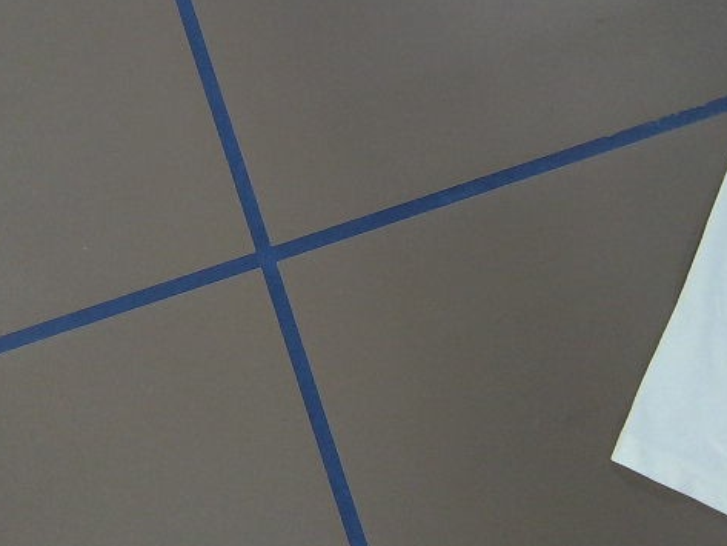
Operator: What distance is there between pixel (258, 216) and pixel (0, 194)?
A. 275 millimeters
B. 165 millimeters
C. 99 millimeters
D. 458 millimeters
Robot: B.
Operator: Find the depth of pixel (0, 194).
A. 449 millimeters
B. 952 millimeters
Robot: A.
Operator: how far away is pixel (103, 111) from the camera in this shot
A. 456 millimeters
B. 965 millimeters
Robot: A.
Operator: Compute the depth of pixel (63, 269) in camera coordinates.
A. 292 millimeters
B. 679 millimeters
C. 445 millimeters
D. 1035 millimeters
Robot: C.
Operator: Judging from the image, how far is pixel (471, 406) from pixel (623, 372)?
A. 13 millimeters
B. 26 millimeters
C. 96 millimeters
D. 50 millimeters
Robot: C.
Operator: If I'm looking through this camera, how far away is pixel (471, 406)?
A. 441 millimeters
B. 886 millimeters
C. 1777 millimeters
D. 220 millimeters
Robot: A.
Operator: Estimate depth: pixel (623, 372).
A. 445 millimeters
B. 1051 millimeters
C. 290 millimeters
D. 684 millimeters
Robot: A.
